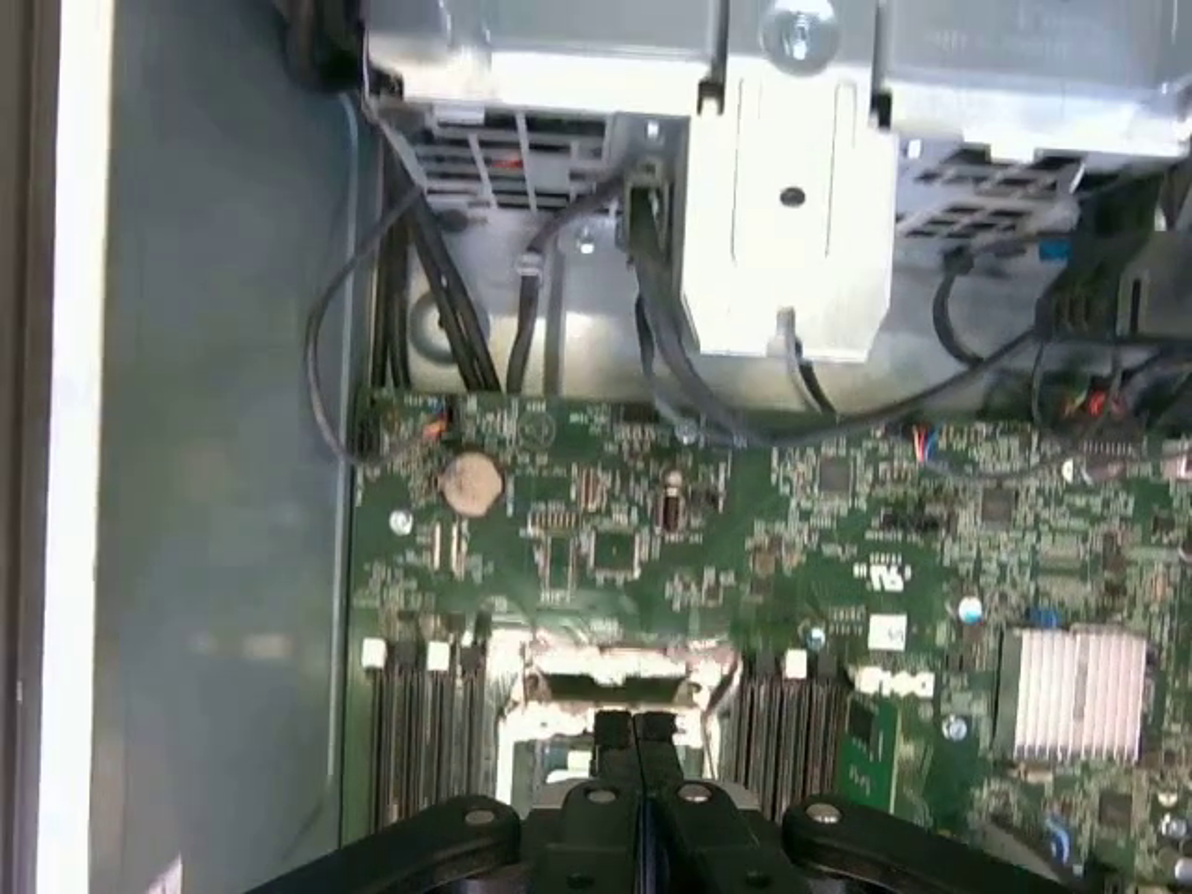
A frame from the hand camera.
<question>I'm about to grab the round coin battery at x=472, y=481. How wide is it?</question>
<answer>2.0 centimeters</answer>
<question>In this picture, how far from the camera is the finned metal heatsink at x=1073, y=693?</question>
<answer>25.0 centimeters</answer>
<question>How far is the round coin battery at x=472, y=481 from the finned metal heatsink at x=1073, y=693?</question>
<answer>21.7 centimeters</answer>
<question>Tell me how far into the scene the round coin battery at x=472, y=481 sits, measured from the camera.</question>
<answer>24.2 centimeters</answer>
